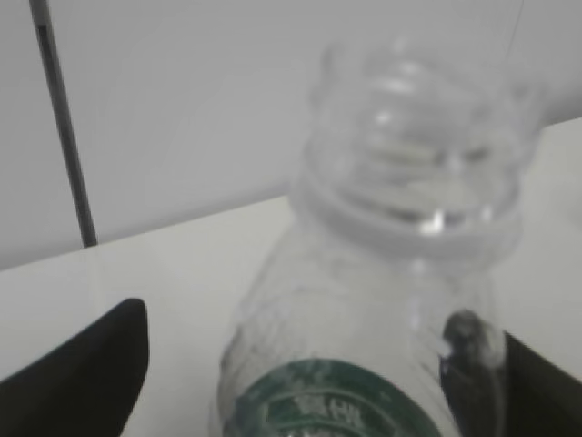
What's the distance between the spot at 408,294 and the spot at 245,324 (millimeters)? No need to be exact.
=> 99 mm
Is the camera more than 200 mm away from the spot at 208,286? (Y/N)
=> Y
Which object, the spot at 497,238 or the spot at 408,294, has more distance to the camera?
=> The spot at 497,238
Report the depth value at the spot at 245,324. (in millimeters) No need to be exact.
=> 238 mm
